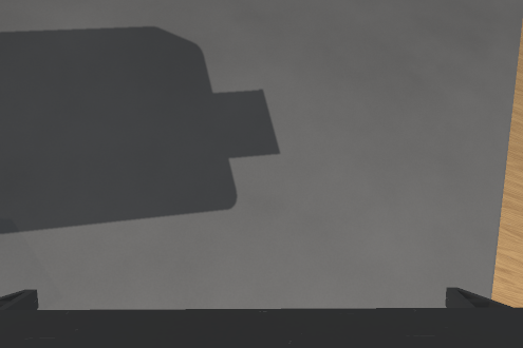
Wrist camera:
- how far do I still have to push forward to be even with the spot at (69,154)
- Around 11.3 centimetres
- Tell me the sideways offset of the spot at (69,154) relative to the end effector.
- 8.6 centimetres left
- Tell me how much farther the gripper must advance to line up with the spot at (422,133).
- Around 15.9 centimetres
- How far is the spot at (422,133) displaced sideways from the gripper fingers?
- 8.6 centimetres right
